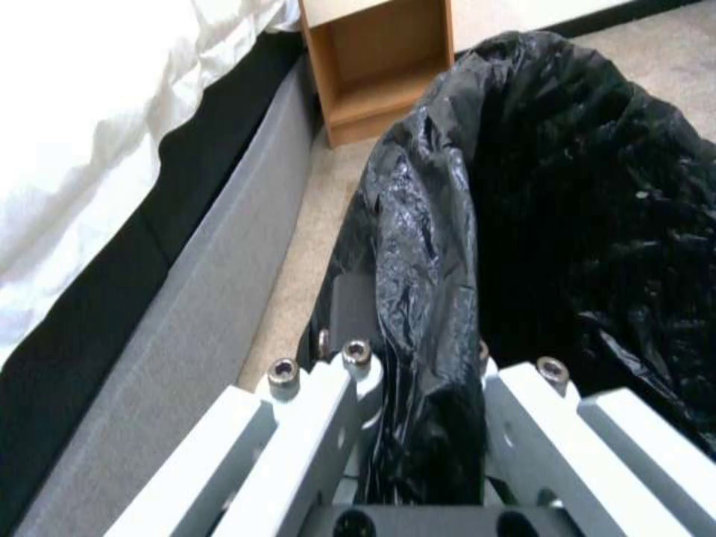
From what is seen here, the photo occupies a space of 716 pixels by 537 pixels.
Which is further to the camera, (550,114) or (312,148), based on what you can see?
(312,148)

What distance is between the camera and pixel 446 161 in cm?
11.4

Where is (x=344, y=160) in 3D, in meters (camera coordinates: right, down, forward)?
(-0.041, -0.239, 1.079)

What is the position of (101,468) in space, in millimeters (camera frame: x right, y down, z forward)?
(-278, 163, 387)

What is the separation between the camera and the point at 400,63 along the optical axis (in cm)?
128.3

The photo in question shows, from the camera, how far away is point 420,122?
0.416ft

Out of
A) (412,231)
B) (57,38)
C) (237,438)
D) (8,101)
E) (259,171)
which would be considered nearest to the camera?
(237,438)

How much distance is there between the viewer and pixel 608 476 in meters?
0.063

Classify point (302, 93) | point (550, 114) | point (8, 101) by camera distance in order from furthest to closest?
point (302, 93) > point (8, 101) > point (550, 114)

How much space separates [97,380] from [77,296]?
0.075 m

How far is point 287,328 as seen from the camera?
684 millimetres

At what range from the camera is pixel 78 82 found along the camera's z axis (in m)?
0.325

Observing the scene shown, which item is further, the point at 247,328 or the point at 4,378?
the point at 247,328

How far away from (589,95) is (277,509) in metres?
0.171

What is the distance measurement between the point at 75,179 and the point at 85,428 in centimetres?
20.0

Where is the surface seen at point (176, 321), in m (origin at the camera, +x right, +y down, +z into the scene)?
(-0.254, 0.057, 0.504)

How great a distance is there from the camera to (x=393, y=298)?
104 mm

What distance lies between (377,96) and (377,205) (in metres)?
1.102

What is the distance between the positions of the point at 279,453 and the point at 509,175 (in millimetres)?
147

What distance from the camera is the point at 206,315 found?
563 millimetres

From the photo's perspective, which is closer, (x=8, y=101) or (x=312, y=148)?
(x=8, y=101)

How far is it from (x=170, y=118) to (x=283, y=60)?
66.5 centimetres

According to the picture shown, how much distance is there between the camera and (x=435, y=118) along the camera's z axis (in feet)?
0.410
